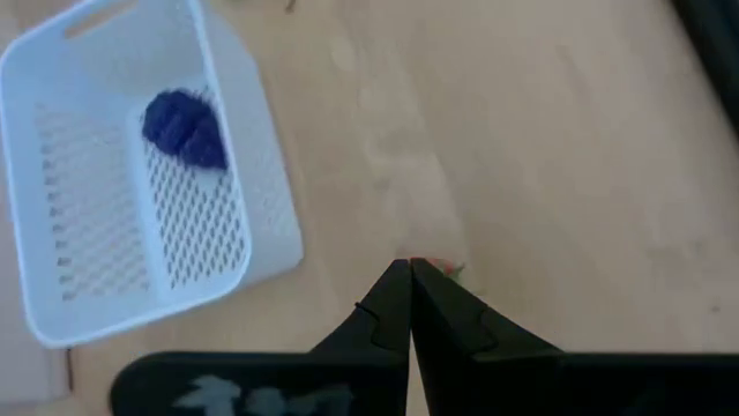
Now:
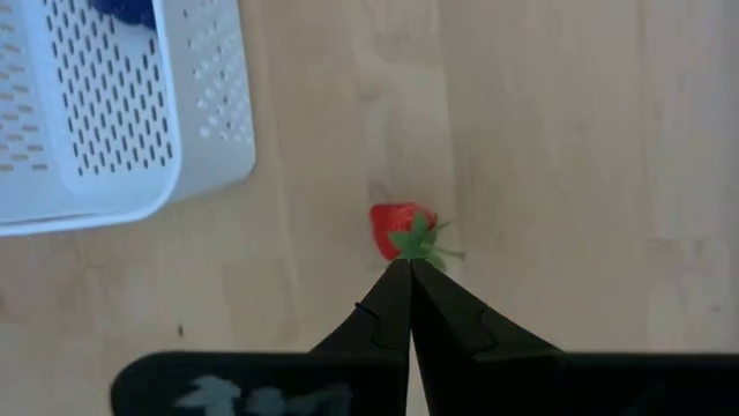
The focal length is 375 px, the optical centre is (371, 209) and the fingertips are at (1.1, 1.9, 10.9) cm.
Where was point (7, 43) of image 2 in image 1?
[127, 200]
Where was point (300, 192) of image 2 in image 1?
[341, 271]
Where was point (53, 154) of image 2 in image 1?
[153, 273]
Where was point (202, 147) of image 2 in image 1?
[265, 240]
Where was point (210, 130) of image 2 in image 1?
[269, 227]
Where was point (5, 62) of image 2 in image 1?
[124, 214]
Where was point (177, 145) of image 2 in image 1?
[247, 236]
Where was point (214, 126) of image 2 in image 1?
[271, 224]
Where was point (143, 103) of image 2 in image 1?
[217, 223]
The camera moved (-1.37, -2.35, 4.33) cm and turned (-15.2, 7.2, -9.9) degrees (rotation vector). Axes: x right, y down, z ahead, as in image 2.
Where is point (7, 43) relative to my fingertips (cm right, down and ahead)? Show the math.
In image 1: (127, 200)
Lens distortion: small
With the camera's turn undone = (127, 200) rotated by (15.2, -7.2, 9.9) degrees = (50, 37)
Parallax in x = 50 − 7 = 43 px
Pixels from centre = 50 − 371 = -321 px
Depth = (focal length × move right − pixels from centre × move ahead) / parallax = (375 × (-1.37) − (-321) × 4.33) / 43 = (-513.75 − (-1389.93)) / 43 = 876.18 / 43 = 20.4 cm
Right of the camera ≈ -20.0 cm
Down from the camera ≈ -9.1 cm
Offset = (right, down, depth) − fingertips = (-20.0, -9.1, 20.4) − (1.1, 1.9, 10.9) = (-21.1, -11.0, 9.5) cm
Would closing now pinch that exact spot? no
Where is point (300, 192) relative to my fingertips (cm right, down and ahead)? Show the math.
In image 1: (341, 271)
Lens distortion: small
With the camera's turn undone = (341, 271) rotated by (15.2, -7.2, 9.9) degrees = (291, 161)
Parallax in y = 161 − 192 = -31 px
Pixels from centre = 161 − 209 = -48 px
Depth = (focal length × move down − pixels from centre × move ahead) / parallax = (375 × (-2.35) − (-48) × 4.33) / (-31) = (-881.25 − (-207.84)) / (-31) = -673.41 / (-31) = 21.7 cm
Right of the camera = (x − centre x) × depth / focal length = (300 − 371) × 21.7 / 375 = -4.1 cm
Down from the camera = (y − centre y) × depth / focal length = (192 − 209) × 21.7 / 375 = -1.0 cm
Offset = (right, down, depth) − fingertips = (-4.1, -1.0, 21.7) − (1.1, 1.9, 10.9) = (-5.2, -2.9, 10.8) cm
Would closing now pinch that exact spot? no
